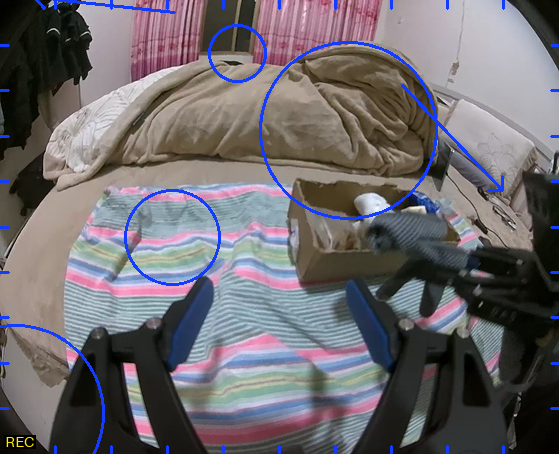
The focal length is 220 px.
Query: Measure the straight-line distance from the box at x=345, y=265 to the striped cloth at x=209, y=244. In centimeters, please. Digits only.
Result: 16.8
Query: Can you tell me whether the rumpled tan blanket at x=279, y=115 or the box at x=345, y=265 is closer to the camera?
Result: box
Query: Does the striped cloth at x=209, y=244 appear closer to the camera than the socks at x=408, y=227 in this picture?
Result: no
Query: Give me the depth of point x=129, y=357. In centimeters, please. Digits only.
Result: 5.5
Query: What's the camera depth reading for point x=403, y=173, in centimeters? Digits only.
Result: 60.8
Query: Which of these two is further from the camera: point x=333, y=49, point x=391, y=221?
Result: point x=333, y=49
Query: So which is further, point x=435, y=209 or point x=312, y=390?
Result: point x=435, y=209
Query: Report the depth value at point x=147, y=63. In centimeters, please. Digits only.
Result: 170.5
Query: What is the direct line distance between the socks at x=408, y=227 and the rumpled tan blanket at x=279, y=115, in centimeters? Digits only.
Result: 41.1
